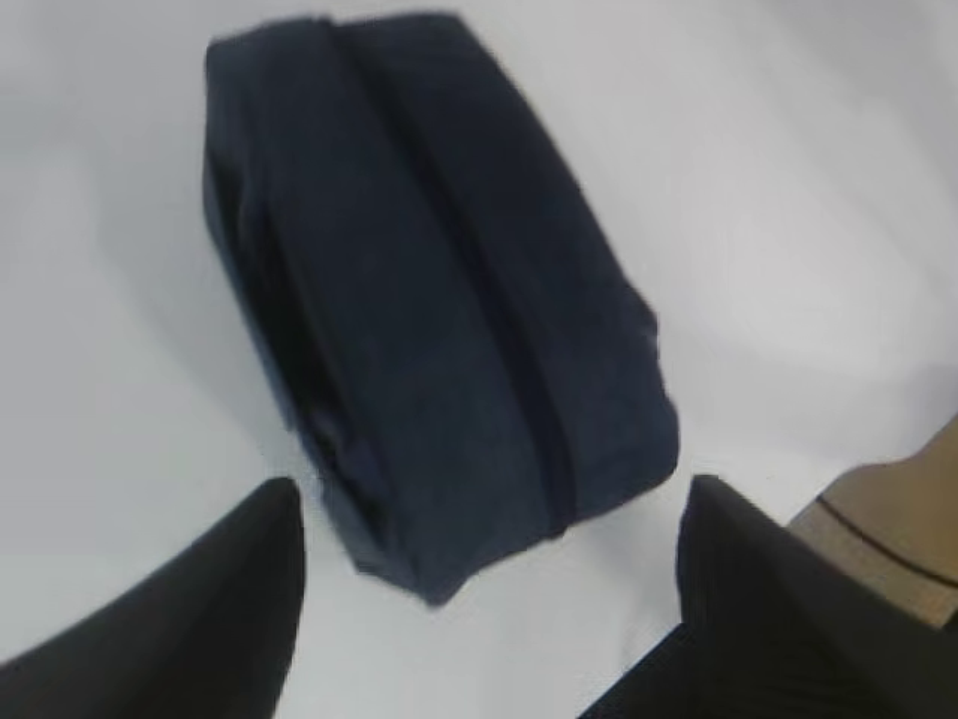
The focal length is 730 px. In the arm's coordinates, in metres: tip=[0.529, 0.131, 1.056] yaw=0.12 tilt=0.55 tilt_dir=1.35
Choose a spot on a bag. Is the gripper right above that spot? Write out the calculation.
Bag: pixel (533, 441)
Going straight down, the gripper lands at: (411, 488)
Offset right in the picture: about 0.040 m
Offset up in the picture: about 0.016 m
Picture right, in the arm's axes = (cos(yaw), sin(yaw)) = (cos(0.12), sin(0.12)) = (0.993, 0.120)
Picture up, in the arm's axes = (-sin(yaw), cos(yaw)) = (-0.120, 0.993)
Move = offset right * picture right + offset up * picture up = 0.040 * (0.993, 0.120) + 0.016 * (-0.120, 0.993) = (0.038, 0.021) m
Target = tip + move = (0.529, 0.131) + (0.038, 0.021) = (0.567, 0.152) m
Distance to move = sqrt(0.038^2 + 0.021^2) = 0.043 m
Lined up (within 0.02 m)? 0.043 >= 0.02, so no
